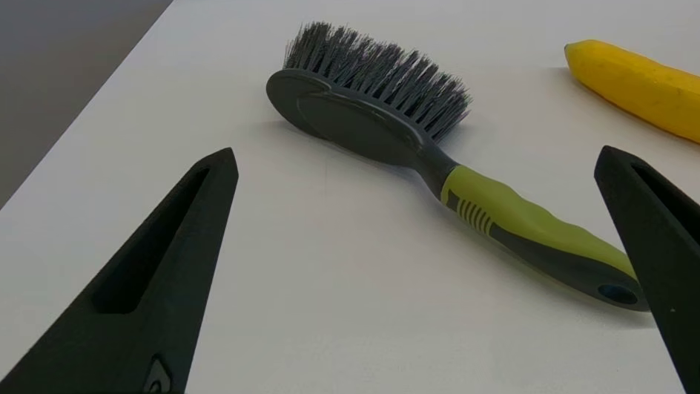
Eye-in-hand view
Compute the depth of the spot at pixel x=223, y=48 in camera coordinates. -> 0.469 meters
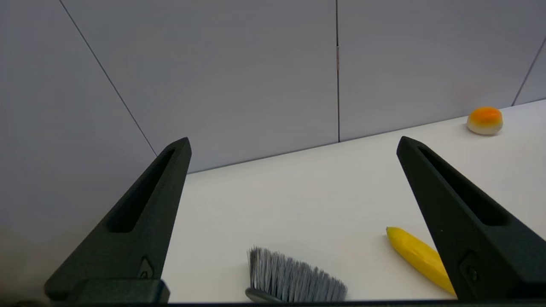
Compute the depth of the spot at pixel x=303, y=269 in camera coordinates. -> 0.383 meters
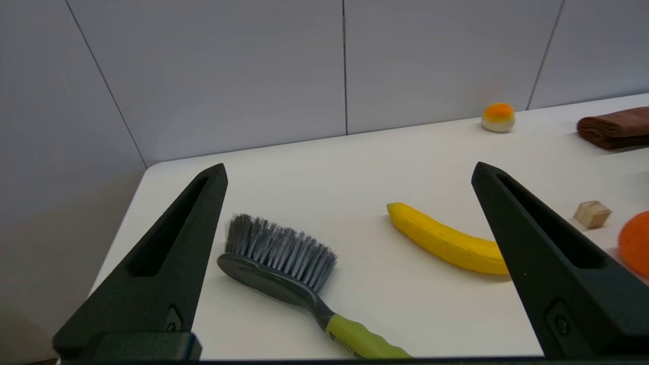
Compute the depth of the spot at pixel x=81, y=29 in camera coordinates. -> 0.482 meters
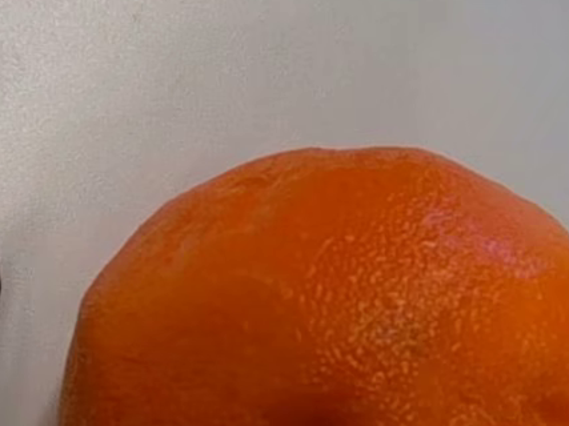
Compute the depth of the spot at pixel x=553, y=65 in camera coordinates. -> 0.181 meters
